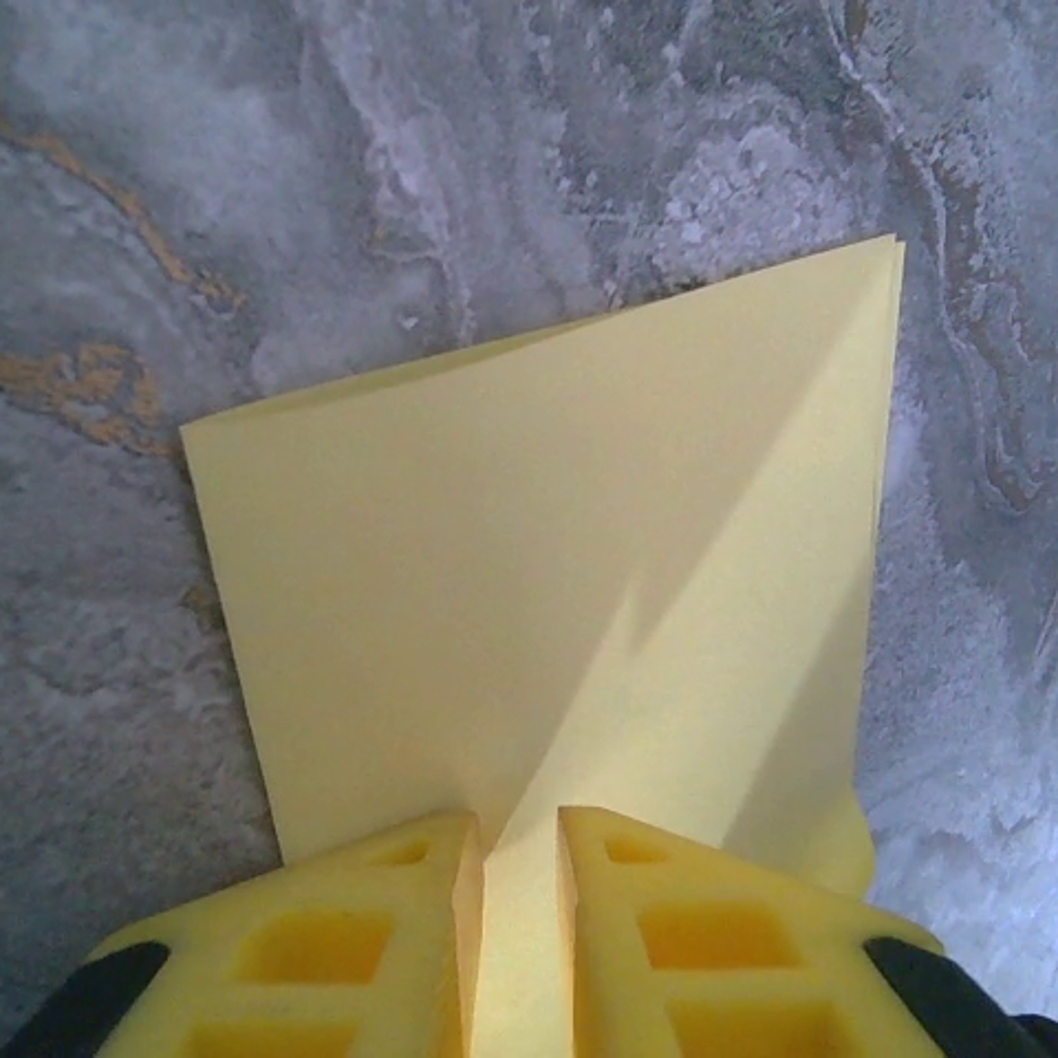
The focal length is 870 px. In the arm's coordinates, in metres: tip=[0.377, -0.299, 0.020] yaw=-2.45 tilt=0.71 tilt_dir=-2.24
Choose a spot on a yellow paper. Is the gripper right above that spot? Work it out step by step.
Yellow paper: pixel (543, 571)
Spot straight below the gripper: (494, 843)
Gap right in the picture ≈ 0.006 m
Gap up in the picture ≈ 0.031 m
Picture right, in the arm's axes = (cos(yaw), sin(yaw)) = (cos(-2.45), sin(-2.45)) = (-0.770, -0.638)
Picture up, in the arm's axes = (-sin(yaw), cos(yaw)) = (0.638, -0.770)
Move = gap right × picture right + gap up × picture up = 0.006 × (-0.770, -0.638) + 0.031 × (0.638, -0.770) = (0.015, -0.028) m
Goal = tip + move = (0.377, -0.299) + (0.015, -0.028) = (0.392, -0.327) m
Distance to move = √(0.015² + (-0.028)²) = 0.032 m
Lined up (within 0.02 m)? 0.032 ≥ 0.02, so no
